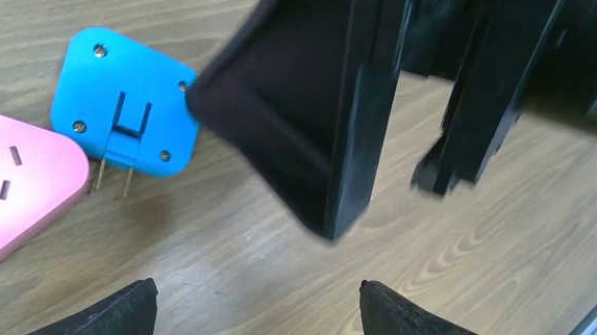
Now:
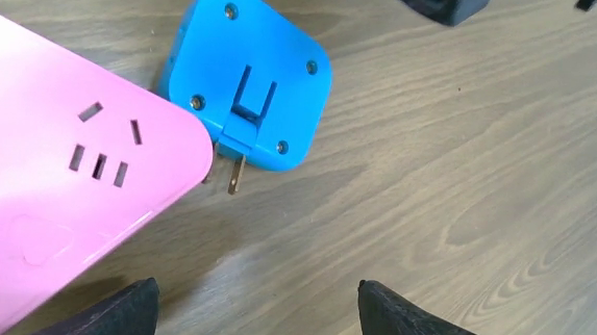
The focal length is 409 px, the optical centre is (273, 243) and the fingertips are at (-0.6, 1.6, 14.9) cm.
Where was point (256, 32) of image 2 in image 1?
[127, 64]
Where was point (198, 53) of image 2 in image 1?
[74, 87]
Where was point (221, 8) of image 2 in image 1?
[90, 49]
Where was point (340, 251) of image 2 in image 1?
[247, 241]
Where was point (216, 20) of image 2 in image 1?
[87, 59]
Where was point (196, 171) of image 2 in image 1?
[74, 181]
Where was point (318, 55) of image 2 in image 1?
[188, 76]
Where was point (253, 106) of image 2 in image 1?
[132, 124]
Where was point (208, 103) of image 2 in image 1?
[89, 126]
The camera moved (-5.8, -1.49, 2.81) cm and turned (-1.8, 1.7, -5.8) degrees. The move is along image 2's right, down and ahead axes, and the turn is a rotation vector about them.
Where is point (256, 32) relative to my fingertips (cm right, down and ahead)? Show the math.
Match in image 1: (127, 64)
Lens distortion: small
With the camera's turn undone = (127, 64) rotated by (1.8, -1.7, 5.8) degrees = (131, 32)
Shift in x = 131 - 256 = -125 px
Pixels from centre = 131 - 273 = -142 px
Depth = (focal length * move right - pixels from centre * move ahead) / shift = (409 * (-5.8) - (-142) * 2.81) / (-125) = (-2372.2 - (-399.02)) / (-125) = -1973.18 / (-125) = 15.8 cm
Right of the camera = (x - centre x) * depth / focal length = (256 - 273) * 15.8 / 409 = -0.7 cm
Down from the camera = (y - centre y) * depth / focal length = (32 - 243) * 15.8 / 409 = -8.2 cm
From the fingertips = (right, down, depth) - fingertips = (-0.7, -8.2, 15.8) - (-0.6, 1.6, 14.9) = (-0.1, -9.8, 0.9) cm
Would closing now pinch that exact spot? no
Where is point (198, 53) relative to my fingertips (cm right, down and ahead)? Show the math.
Match in image 1: (74, 87)
Lens distortion: small
With the camera's turn undone = (74, 87) rotated by (1.8, -1.7, 5.8) degrees = (74, 49)
Shift in x = 74 - 198 = -124 px
Pixels from centre = 74 - 273 = -199 px
Depth = (focal length * move right - pixels from centre * move ahead) / shift = (409 * (-5.8) - (-199) * 2.81) / (-124) = (-2372.2 - (-559.19)) / (-124) = -1813.01 / (-124) = 14.6 cm
Right of the camera = (x - centre x) * depth / focal length = (198 - 273) * 14.6 / 409 = -2.7 cm
Down from the camera = (y - centre y) * depth / focal length = (53 - 243) * 14.6 / 409 = -6.8 cm
From the fingertips = (right, down, depth) - fingertips = (-2.7, -6.8, 14.6) - (-0.6, 1.6, 14.9) = (-2.1, -8.4, -0.3) cm
Would closing now pinch that exact spot? no
